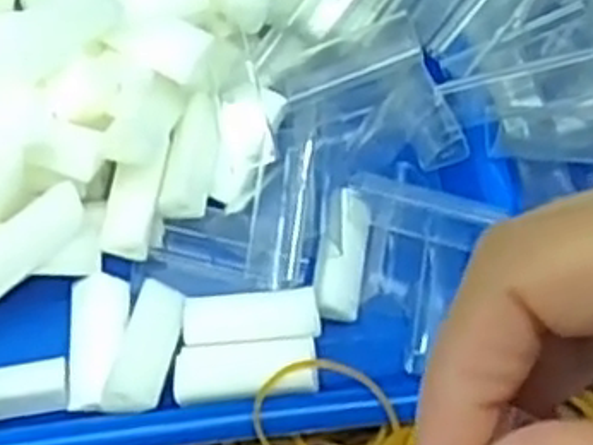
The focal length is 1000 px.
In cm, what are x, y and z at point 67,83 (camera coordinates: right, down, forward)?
(-7.9, -4.8, 34.1)

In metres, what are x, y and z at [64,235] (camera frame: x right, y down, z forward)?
(-0.081, 0.005, 0.346)

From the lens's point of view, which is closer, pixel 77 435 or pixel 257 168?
pixel 77 435

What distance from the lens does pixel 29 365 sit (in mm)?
351

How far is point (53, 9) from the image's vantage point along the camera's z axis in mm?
351

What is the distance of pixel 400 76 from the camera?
37.1 centimetres

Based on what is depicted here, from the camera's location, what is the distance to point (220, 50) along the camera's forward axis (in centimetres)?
37.7

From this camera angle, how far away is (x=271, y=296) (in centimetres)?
34.6

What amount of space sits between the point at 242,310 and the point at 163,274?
3.2 centimetres

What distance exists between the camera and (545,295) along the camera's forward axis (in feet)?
0.531

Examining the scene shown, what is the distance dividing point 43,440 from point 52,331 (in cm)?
4.5

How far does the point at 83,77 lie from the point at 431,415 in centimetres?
21.2

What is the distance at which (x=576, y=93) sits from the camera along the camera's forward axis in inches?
14.49

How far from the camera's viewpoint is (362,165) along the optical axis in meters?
0.376

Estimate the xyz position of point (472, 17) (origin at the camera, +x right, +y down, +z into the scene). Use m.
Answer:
(0.065, -0.076, 0.373)

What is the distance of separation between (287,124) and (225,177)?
0.109 ft

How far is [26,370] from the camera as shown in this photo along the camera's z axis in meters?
0.349

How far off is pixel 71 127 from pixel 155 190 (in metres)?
0.038

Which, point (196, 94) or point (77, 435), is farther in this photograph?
point (196, 94)
